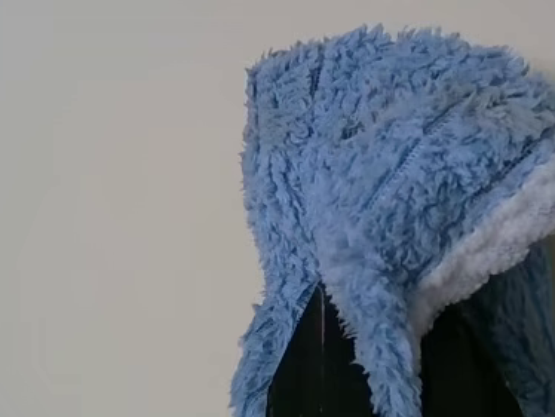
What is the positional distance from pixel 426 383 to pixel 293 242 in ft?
0.138

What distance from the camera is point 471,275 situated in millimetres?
96

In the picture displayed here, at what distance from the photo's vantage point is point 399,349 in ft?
0.271

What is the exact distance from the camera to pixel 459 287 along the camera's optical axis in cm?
9.7

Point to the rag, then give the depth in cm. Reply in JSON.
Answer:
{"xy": [389, 232], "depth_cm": 9.6}

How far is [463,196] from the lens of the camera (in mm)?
97

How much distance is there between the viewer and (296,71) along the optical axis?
12.5cm

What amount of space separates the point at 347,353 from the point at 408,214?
0.99 inches

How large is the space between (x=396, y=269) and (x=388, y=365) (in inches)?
0.72

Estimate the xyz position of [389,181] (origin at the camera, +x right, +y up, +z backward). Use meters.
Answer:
(0.019, 0.005, -0.099)

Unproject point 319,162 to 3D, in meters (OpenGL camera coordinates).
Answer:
(0.008, 0.009, -0.112)

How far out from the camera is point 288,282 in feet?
0.374

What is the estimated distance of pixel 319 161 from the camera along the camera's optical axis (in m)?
0.112

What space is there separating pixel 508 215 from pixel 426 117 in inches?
0.87

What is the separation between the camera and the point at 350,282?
0.304ft
